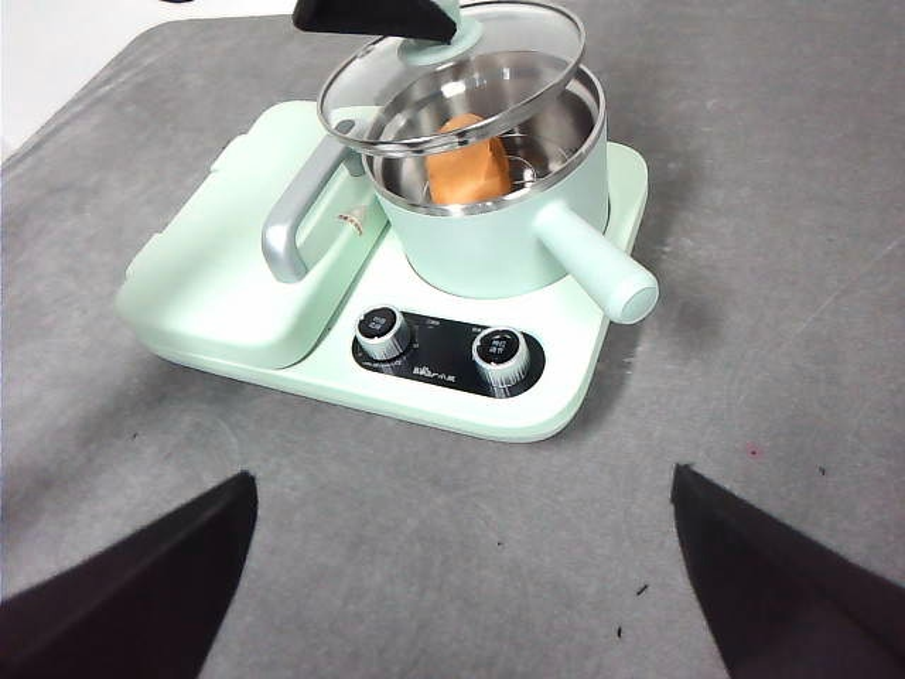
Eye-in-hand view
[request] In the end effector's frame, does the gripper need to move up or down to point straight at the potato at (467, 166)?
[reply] up
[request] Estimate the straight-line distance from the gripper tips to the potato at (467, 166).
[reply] around 0.305 meters
